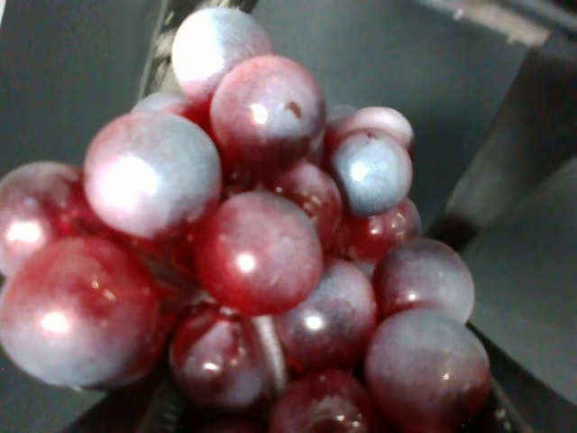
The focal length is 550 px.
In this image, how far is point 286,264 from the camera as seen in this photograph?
87 mm

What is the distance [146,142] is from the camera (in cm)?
8.4

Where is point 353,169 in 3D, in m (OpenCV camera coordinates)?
(0.012, -0.010, 0.109)

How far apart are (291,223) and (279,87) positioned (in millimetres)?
24

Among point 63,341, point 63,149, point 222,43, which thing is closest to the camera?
point 63,341

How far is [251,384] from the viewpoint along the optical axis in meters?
0.094

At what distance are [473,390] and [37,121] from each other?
1.635 ft

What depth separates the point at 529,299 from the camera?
375mm

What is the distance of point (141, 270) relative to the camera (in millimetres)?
88

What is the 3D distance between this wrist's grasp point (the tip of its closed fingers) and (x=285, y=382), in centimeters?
3.0

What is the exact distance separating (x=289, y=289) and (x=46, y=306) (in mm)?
36

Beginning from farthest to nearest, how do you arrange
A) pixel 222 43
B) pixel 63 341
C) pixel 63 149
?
1. pixel 63 149
2. pixel 222 43
3. pixel 63 341

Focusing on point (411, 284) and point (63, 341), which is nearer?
point (63, 341)

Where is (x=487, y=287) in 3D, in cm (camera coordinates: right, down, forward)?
(13.4, 4.7, 38.0)

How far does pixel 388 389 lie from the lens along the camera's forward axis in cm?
8.7

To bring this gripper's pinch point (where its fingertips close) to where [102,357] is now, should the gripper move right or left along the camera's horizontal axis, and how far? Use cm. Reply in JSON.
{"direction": "left", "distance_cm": 3.1}

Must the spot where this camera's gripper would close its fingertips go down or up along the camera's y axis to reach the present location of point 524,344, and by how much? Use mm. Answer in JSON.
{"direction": "down", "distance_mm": 53}

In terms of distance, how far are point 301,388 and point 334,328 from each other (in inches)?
0.46

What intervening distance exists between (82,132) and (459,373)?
0.461m

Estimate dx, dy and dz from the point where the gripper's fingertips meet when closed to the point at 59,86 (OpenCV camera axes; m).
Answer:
(-0.216, -0.151, 0.377)

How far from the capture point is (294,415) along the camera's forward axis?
86 mm

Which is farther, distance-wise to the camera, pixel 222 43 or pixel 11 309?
pixel 222 43

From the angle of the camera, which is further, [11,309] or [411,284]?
[411,284]

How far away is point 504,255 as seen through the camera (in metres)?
0.381

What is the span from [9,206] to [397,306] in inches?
2.71

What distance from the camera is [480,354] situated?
8.8 centimetres

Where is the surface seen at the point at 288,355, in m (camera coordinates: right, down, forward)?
(-0.001, 0.024, 0.098)
